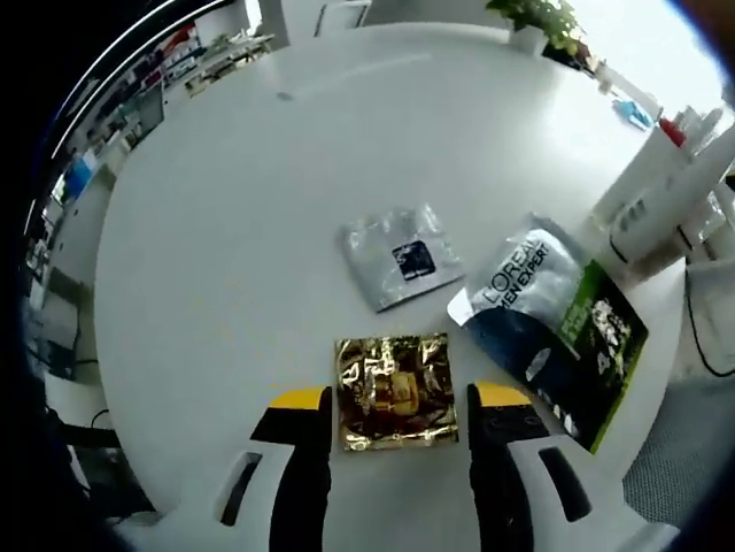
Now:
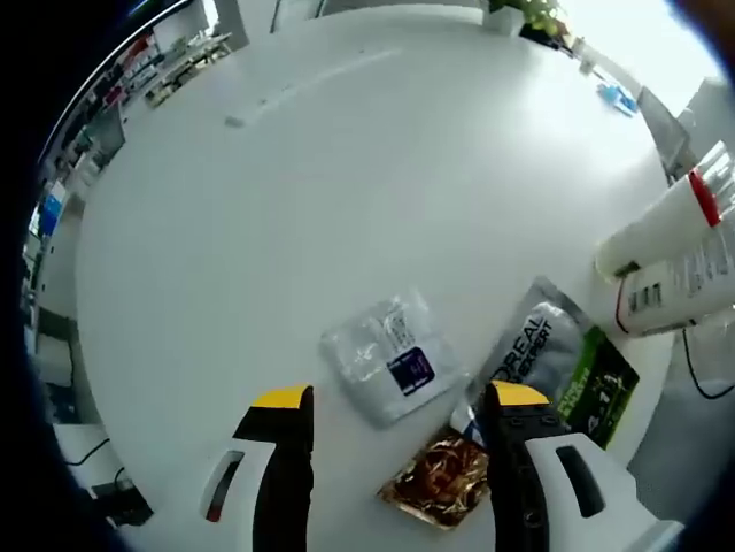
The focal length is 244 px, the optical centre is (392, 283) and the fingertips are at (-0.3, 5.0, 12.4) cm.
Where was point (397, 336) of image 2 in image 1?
[404, 231]
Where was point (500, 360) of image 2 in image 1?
[498, 267]
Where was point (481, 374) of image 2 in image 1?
[480, 274]
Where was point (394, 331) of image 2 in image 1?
[402, 227]
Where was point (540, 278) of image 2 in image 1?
[536, 213]
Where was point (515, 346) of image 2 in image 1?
[513, 258]
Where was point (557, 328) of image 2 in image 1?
[554, 253]
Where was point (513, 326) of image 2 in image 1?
[511, 242]
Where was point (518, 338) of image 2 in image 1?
[516, 252]
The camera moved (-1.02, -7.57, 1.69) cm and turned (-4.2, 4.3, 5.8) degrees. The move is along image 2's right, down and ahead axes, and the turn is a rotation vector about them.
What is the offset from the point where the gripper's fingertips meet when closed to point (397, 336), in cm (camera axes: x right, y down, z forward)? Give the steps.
Same point in image 1: (404, 231)
Lens distortion: small
Corrected for the turn = (404, 231) rotated by (4.2, -4.3, -5.8) degrees = (379, 212)
Disparity in y = 212 - 336 = -124 px
Pixels from centre = 212 - 283 = -71 px
Depth = (focal length * move down - pixels from centre * move ahead) / disparity = (244 * (-7.57) - (-71) * 1.69) / (-124) = (-1847.08 - (-119.99)) / (-124) = -1727.09 / (-124) = 13.9 cm
Right of the camera = (x - centre x) * depth / focal length = (397 - 392) * 13.9 / 244 = 0.3 cm
Down from the camera = (y - centre y) * depth / focal length = (336 - 283) * 13.9 / 244 = 3.0 cm
Offset = (right, down, depth) - fingertips = (0.3, 3.0, 13.9) - (-0.3, 5.0, 12.4) = (0.6, -2.0, 1.5) cm
Is that point where the fingertips would close? no
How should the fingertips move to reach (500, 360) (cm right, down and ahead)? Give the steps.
Same point in image 1: (498, 267)
Lens distortion: too large to triangulate
Depth by eye ≈ 13.4 cm
Right of the camera ≈ 6.6 cm
Down from the camera ≈ 4.7 cm
Offset = (right, down, depth) - fingertips = (6.6, 4.7, 13.4) - (-0.3, 5.0, 12.4) = (6.9, -0.3, 1.0) cm
Is that point where the fingertips would close? no
